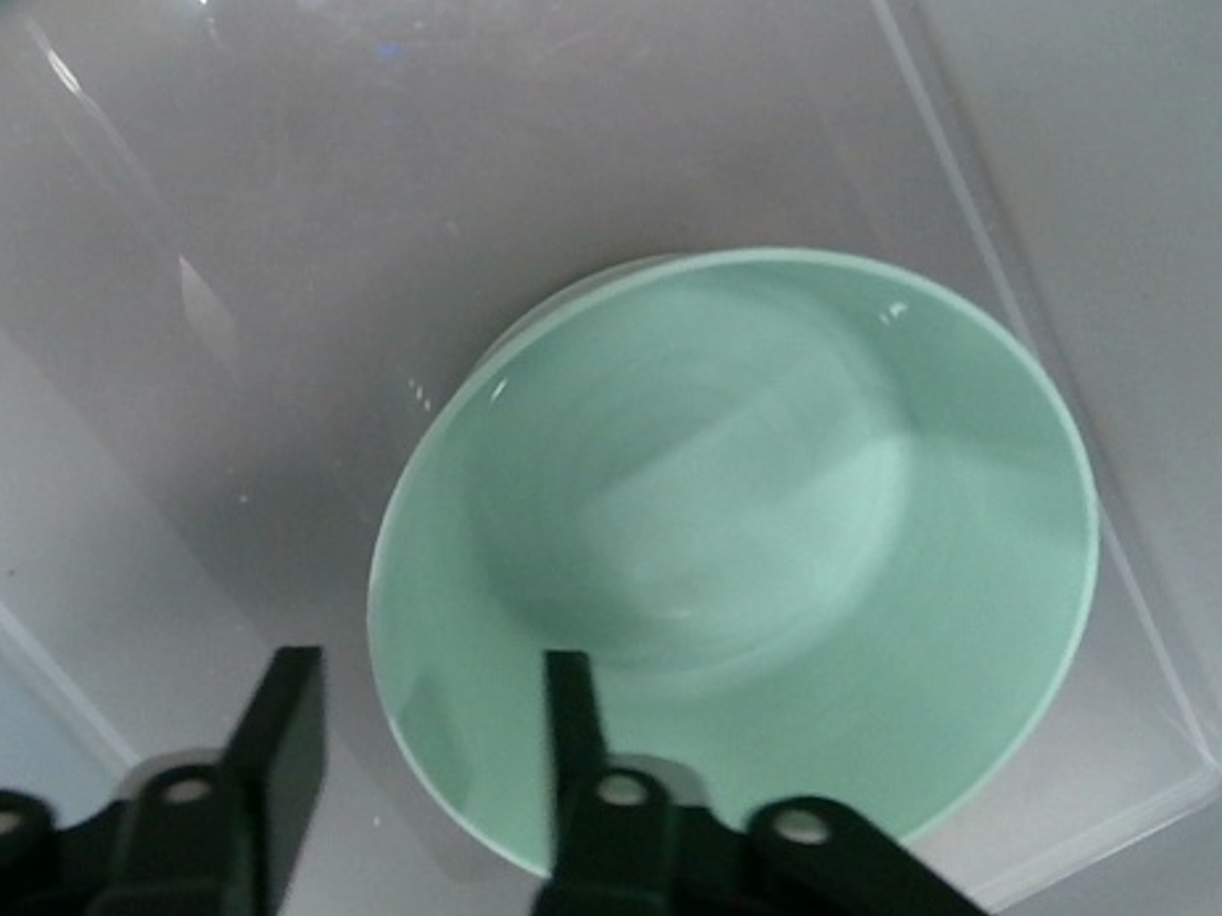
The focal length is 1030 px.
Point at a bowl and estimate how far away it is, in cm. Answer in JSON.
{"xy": [753, 531], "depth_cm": 21.3}
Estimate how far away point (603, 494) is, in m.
0.207
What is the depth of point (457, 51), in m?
0.179
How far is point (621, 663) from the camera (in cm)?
21.9
